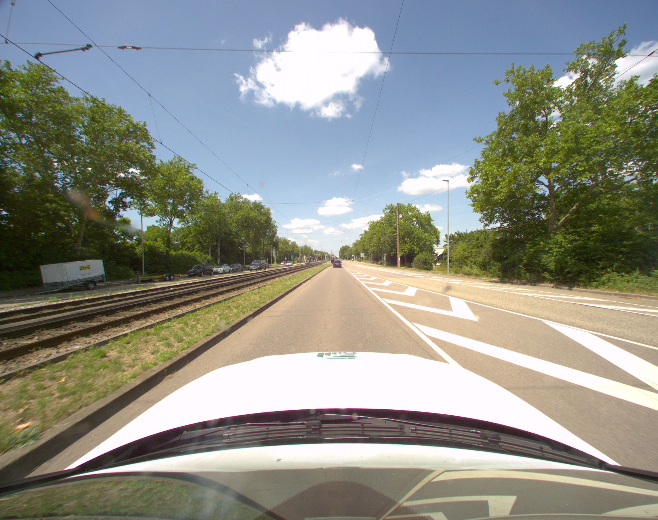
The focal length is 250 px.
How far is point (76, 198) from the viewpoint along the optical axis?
18.5 m

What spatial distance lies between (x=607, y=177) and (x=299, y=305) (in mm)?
20899

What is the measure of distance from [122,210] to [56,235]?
7.85 metres

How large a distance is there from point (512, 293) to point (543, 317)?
571 cm

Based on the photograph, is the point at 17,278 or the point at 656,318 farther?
the point at 17,278

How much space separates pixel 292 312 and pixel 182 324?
2.80m

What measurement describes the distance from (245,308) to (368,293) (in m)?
5.77

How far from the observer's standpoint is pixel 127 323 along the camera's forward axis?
6077 millimetres

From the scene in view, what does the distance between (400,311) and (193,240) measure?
163 feet

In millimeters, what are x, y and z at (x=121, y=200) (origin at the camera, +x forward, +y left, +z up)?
(26704, 22999, 6235)

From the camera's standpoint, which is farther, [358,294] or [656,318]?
[358,294]

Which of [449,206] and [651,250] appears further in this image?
[449,206]

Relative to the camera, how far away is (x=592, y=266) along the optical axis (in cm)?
1320

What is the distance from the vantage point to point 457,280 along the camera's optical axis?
62.3ft

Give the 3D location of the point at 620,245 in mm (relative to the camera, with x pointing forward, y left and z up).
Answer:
(12492, -14543, 638)

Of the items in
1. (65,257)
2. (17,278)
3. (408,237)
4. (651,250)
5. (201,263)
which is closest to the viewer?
(651,250)

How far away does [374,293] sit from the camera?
11255 millimetres

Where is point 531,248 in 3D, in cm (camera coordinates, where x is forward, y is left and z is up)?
(1607, -1294, 67)

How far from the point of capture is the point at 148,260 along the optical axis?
30589mm

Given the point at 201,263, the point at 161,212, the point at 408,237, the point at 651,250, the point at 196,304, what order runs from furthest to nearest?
the point at 408,237, the point at 201,263, the point at 161,212, the point at 651,250, the point at 196,304

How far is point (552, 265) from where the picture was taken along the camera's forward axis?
1449cm

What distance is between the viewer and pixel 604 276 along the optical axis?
487 inches

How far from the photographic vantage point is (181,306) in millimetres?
8328
